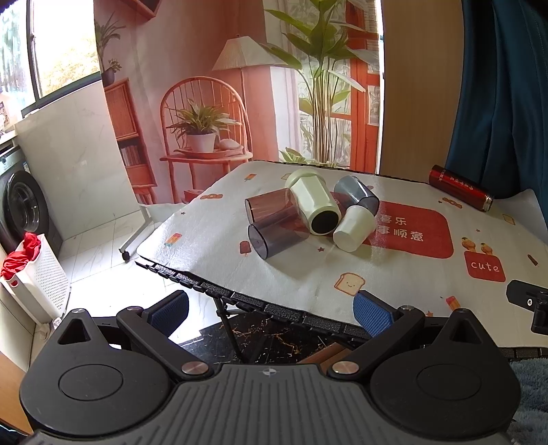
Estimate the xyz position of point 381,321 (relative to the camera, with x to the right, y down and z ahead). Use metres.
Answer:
(0.050, 0.041, 0.105)

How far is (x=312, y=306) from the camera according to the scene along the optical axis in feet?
1.200

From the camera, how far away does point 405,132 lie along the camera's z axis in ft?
2.418

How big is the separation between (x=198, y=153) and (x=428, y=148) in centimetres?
92.1

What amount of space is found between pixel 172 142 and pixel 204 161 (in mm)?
185

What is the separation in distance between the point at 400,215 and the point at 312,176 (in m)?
0.222

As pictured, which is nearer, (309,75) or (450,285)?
(450,285)

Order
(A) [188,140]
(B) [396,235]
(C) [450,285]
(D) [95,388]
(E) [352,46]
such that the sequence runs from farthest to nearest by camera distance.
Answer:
(A) [188,140], (E) [352,46], (B) [396,235], (C) [450,285], (D) [95,388]

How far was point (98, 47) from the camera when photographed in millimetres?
799

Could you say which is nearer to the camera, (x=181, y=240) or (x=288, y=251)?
(x=288, y=251)

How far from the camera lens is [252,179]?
2.393 feet

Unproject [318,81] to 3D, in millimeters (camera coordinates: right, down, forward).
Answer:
(163, -526, 772)

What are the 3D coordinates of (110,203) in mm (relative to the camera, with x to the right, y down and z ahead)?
(-1193, -212, 1620)

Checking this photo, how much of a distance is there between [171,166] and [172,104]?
0.313 meters

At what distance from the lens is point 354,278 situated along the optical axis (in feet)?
1.312

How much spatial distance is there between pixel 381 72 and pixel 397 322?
2.963 ft

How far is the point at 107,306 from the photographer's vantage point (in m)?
1.041

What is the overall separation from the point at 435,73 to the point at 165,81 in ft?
3.322

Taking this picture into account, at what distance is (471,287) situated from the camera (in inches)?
13.47

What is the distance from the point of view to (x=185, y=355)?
6.6 centimetres

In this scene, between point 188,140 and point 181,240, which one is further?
point 188,140

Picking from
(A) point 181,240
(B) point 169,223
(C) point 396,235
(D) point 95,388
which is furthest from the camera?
(B) point 169,223

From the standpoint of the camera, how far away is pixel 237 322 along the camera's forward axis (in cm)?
95.9
